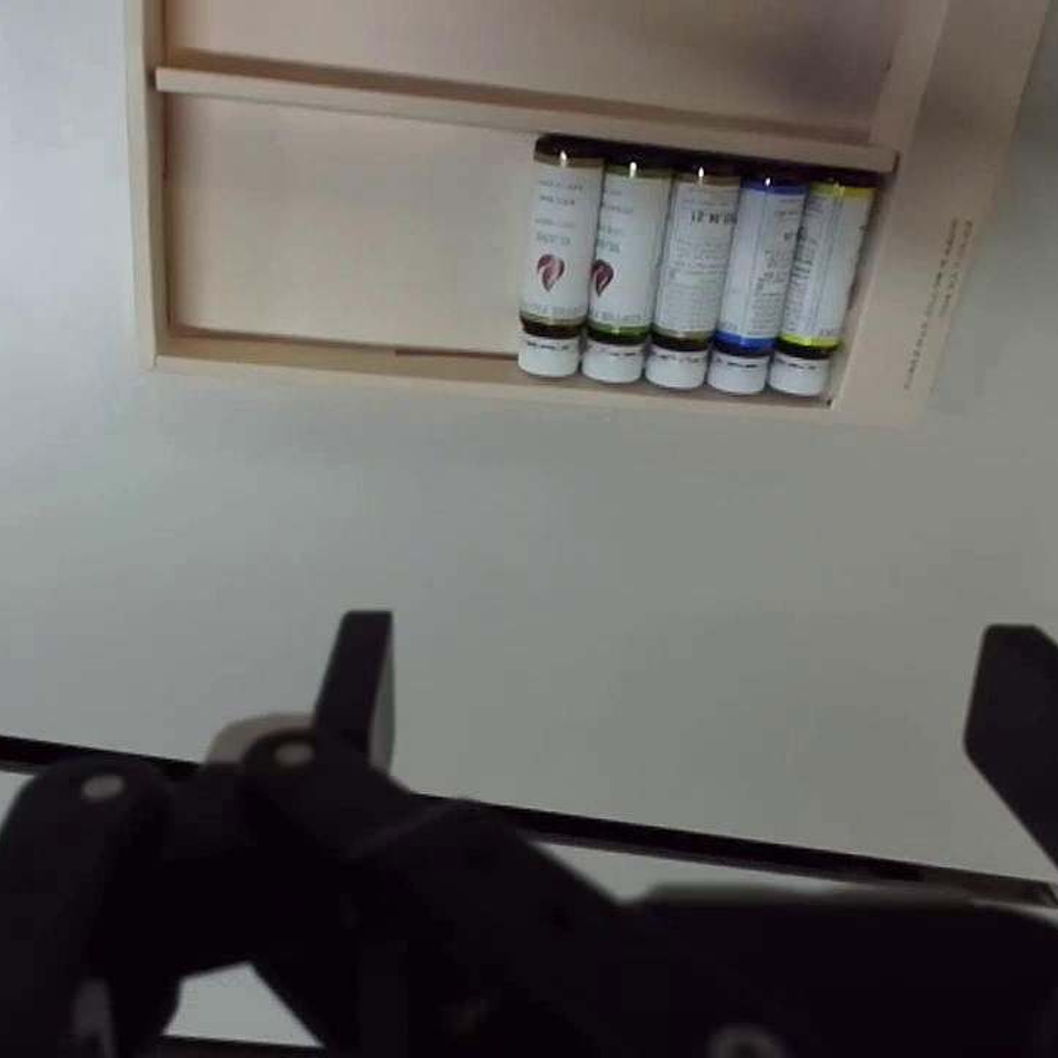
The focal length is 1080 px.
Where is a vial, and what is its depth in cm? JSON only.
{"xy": [569, 159], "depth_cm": 35.4}
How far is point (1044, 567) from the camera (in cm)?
48.6
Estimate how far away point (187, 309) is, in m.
0.378
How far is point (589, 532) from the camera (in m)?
0.445
